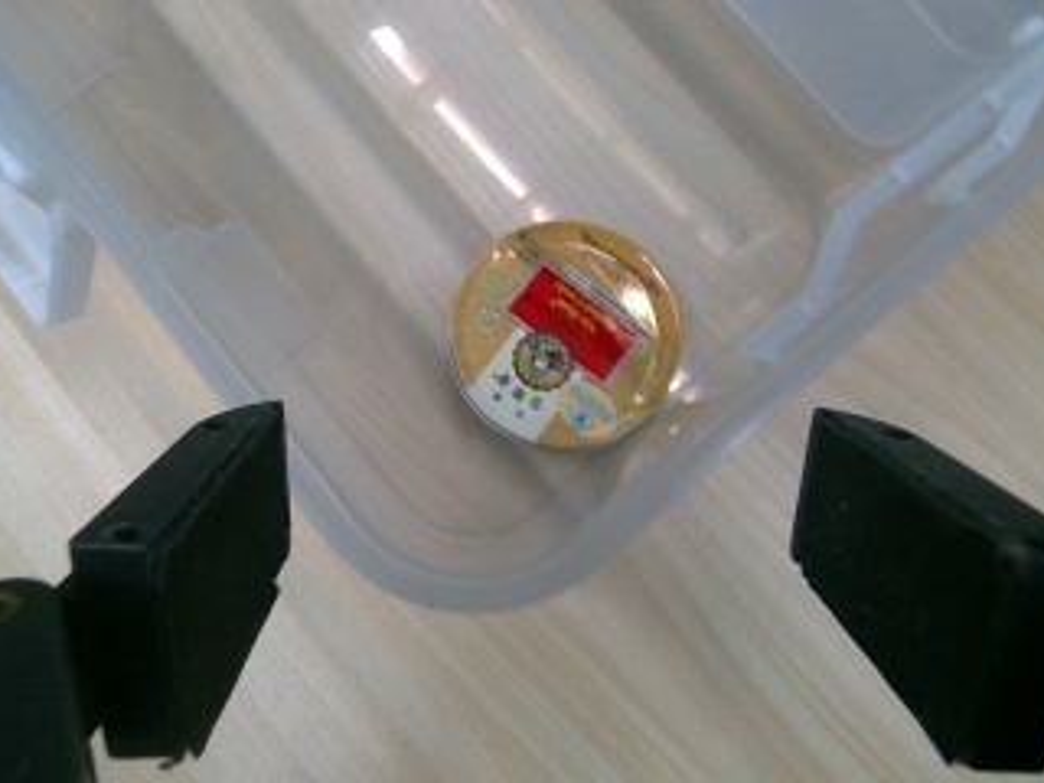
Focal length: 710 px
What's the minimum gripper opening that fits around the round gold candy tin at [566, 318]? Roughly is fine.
About 7 centimetres

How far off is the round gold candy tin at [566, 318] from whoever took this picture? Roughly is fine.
About 21 centimetres

